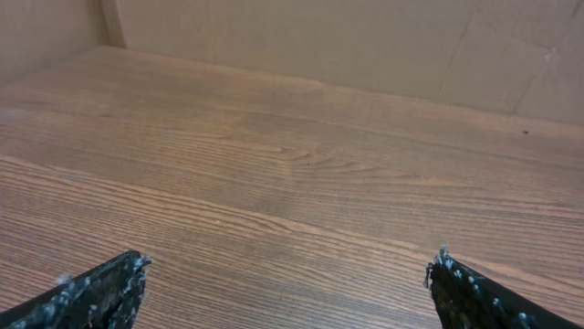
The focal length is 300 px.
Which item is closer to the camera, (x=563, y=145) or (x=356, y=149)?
(x=356, y=149)

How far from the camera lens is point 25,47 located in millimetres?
506

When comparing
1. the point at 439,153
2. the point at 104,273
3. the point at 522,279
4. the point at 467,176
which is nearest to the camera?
the point at 104,273

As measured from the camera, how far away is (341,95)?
553mm

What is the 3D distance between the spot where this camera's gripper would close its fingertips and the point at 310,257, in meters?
0.19

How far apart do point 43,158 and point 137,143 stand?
102 mm

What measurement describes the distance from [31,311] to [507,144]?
0.57 m

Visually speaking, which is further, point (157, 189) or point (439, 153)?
point (439, 153)

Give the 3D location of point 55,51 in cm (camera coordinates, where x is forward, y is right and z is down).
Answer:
(55.6, -45.1, -21.5)

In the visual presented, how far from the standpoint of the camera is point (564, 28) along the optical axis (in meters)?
0.47

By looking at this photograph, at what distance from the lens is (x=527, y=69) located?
519mm

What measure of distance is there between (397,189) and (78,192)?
0.36 metres

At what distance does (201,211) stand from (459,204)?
29.5 cm

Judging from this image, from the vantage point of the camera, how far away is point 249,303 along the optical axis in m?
0.24

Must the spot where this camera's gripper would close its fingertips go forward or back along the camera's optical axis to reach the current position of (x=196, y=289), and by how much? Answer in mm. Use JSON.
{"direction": "forward", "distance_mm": 147}

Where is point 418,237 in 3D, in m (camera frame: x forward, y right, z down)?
(0.305, 0.130, 0.074)

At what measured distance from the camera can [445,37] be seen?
51.5 cm

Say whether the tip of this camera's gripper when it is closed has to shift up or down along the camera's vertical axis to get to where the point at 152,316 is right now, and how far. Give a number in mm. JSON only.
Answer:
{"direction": "down", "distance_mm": 81}

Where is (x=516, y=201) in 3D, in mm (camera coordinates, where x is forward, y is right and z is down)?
(363, 276, 45)

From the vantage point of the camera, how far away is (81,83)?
500mm

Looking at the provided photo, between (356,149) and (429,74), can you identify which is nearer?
(356,149)

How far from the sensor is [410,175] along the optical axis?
15.15 inches

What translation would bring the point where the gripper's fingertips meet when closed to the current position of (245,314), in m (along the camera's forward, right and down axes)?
(0.135, -0.036, 0.083)

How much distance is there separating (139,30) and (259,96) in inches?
12.72

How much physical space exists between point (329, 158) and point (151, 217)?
0.737 ft

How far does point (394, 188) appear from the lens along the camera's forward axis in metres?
0.36

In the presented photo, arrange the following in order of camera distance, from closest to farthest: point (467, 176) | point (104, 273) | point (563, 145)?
point (104, 273) < point (467, 176) < point (563, 145)
